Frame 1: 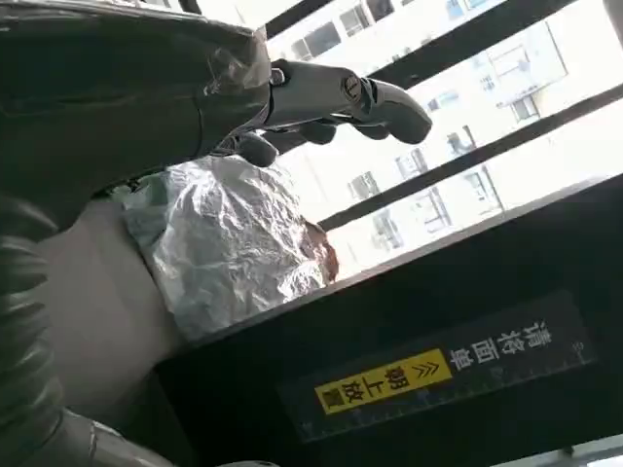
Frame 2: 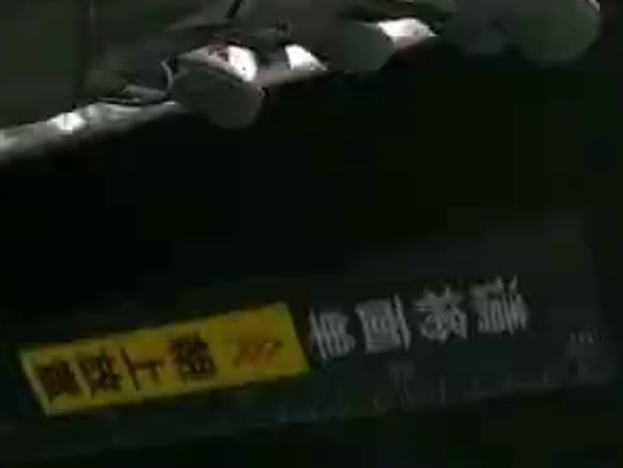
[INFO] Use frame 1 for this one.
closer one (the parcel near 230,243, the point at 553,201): point at 553,201
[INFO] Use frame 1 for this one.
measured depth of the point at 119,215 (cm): 38
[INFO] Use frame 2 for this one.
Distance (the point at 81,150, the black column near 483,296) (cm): 12
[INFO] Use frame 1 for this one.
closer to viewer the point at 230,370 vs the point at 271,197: point at 230,370
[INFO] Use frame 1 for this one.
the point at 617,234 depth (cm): 23
